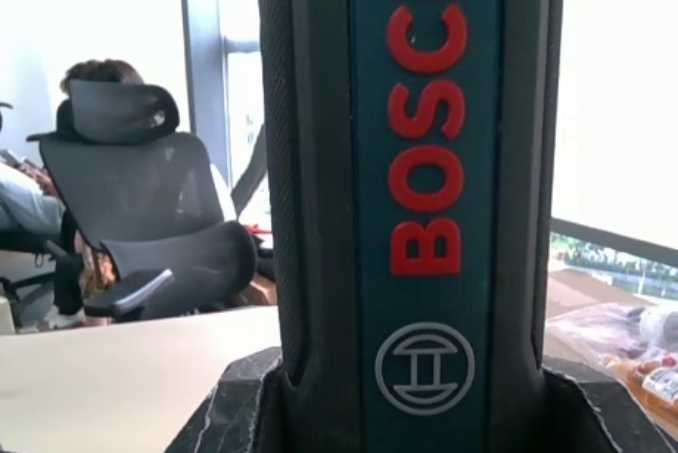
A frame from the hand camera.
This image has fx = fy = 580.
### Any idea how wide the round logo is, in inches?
0.5

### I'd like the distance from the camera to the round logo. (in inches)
2.6

